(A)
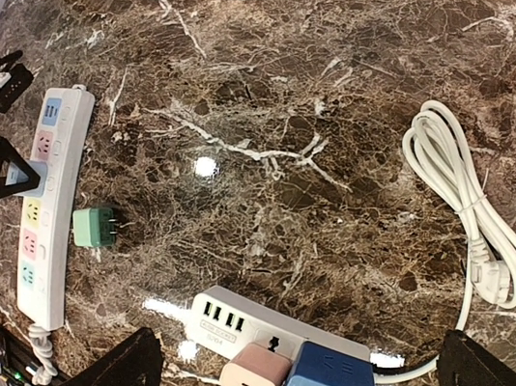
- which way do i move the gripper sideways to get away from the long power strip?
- right
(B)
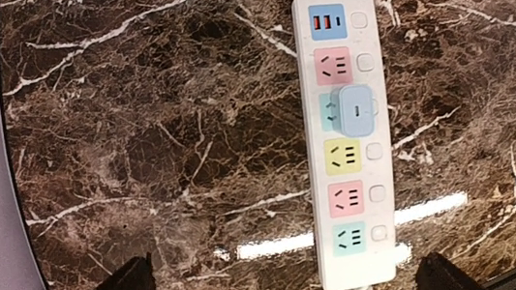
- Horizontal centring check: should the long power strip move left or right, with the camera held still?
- left
